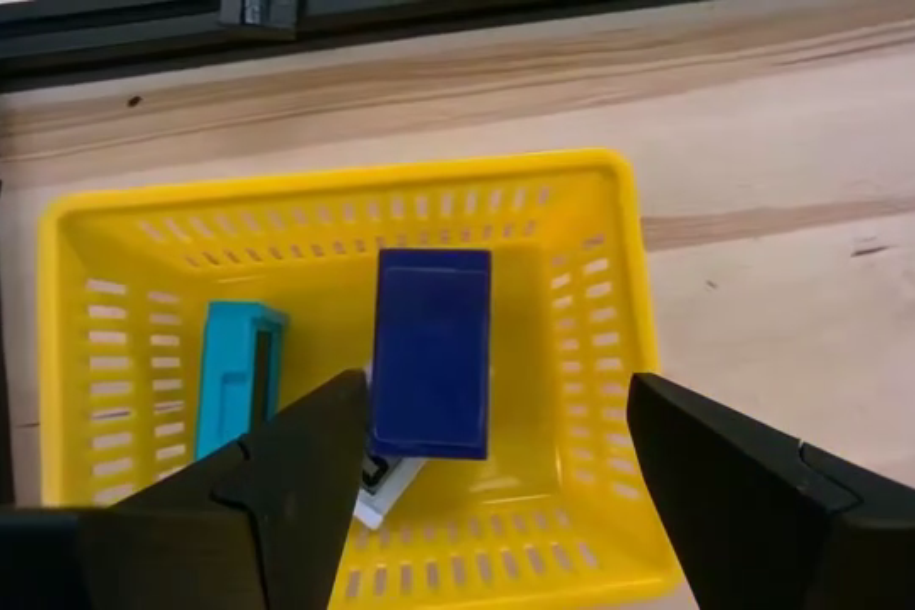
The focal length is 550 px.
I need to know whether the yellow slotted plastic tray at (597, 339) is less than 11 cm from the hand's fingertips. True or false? True.
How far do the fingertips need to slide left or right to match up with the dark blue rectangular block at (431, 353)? The left-right offset of the dark blue rectangular block at (431, 353) with respect to the end effector is 1.5 cm left.
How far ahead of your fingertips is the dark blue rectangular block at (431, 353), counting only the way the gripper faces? The remaining forward travel before the fingers are even with the dark blue rectangular block at (431, 353) is 4.4 cm.
